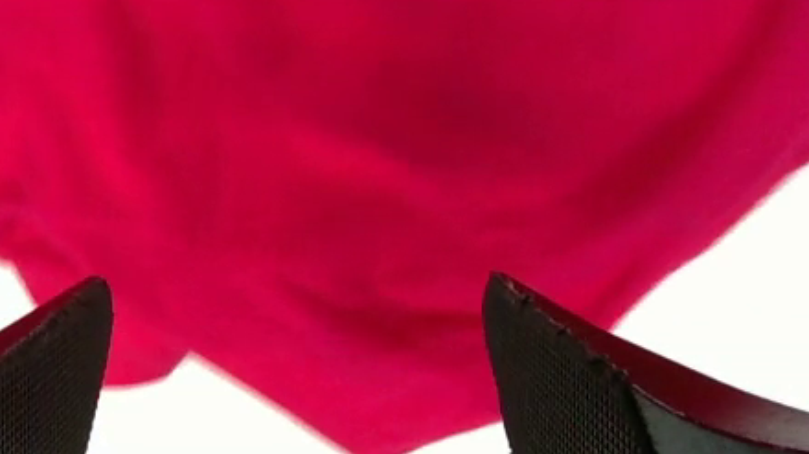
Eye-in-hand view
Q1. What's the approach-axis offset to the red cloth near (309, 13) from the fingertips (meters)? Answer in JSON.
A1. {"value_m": 0.075}

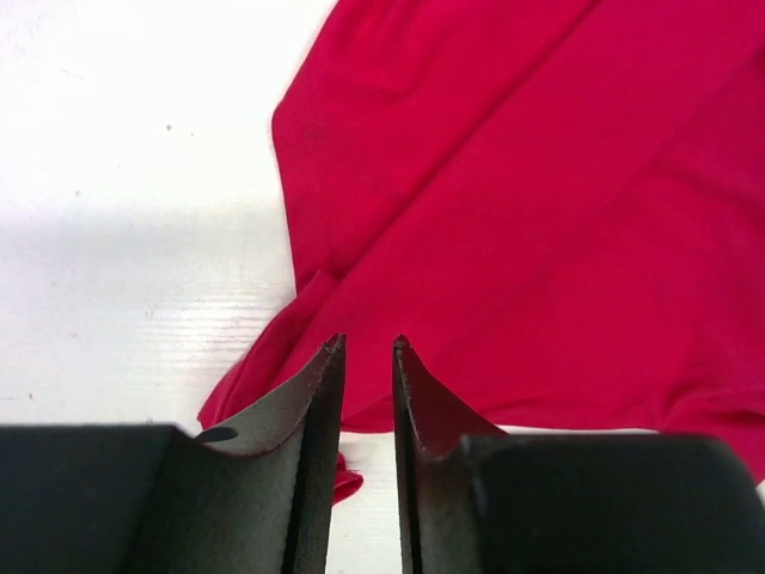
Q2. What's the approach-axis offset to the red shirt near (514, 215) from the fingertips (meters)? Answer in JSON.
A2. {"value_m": 0.097}

